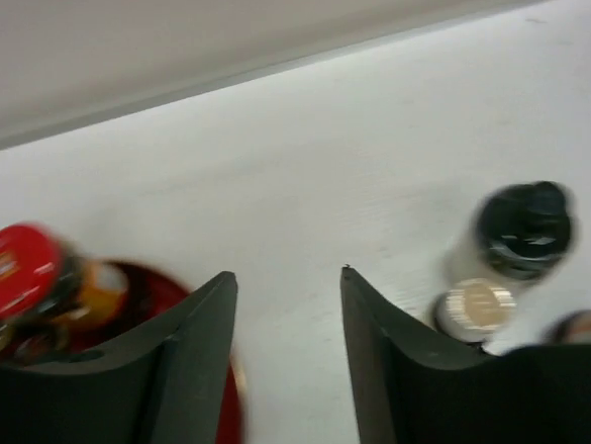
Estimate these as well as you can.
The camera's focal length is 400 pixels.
- What's the distance to the black-capped bottle at (525,226) from the camera position? Tell me briefly.
- I'd say 9.3 in.
- Say which is more distant from the camera: the spot at (570,130) or the spot at (509,214). Tell me briefly.
- I think the spot at (570,130).
- depth of the spot at (365,109)
Tell me briefly.
- I'd say 16.9 in.
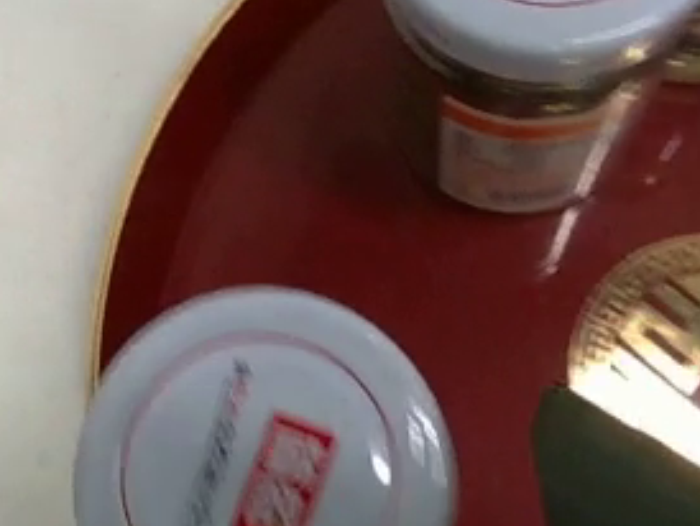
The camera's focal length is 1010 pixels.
- What's the distance to the spot at (65,246) from the camera position? Tell me briefly.
- I'd say 10.7 in.
- Say which is more distant from the camera: the spot at (502,100) or the spot at (300,271). Tell me briefly.
- I think the spot at (300,271).
- depth of the spot at (246,187)
Tell me briefly.
- I'd say 10.6 in.
